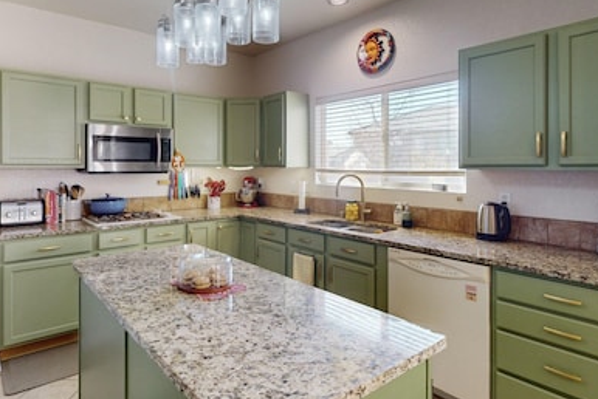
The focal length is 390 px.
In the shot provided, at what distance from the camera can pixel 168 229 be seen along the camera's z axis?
3.52 metres

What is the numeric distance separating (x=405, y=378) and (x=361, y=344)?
0.14m

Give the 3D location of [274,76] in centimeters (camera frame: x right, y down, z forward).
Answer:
(-30, -148, 452)

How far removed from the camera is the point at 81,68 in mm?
3481

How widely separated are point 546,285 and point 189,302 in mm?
1713

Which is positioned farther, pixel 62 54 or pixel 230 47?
pixel 230 47

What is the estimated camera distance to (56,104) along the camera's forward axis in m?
3.07

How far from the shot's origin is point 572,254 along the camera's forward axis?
233 cm

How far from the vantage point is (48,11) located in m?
3.24

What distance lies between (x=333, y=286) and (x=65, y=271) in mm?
2097

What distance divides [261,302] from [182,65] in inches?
139

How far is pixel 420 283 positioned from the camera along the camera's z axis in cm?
254

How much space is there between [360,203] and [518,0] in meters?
1.94

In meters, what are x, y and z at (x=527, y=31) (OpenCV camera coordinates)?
(1.47, -1.10, 2.56)

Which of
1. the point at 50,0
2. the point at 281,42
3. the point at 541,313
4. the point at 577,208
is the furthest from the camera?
the point at 281,42

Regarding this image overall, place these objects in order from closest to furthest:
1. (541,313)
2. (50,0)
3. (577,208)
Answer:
(541,313) < (577,208) < (50,0)

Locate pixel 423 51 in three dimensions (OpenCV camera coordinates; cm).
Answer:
(98, -120, 311)

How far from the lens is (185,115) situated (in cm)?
391

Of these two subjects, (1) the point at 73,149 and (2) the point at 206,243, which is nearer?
(1) the point at 73,149

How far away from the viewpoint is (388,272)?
2715mm

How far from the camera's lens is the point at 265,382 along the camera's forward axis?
2.96 feet

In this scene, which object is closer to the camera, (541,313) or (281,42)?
(541,313)

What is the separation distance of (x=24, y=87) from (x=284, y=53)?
8.61ft
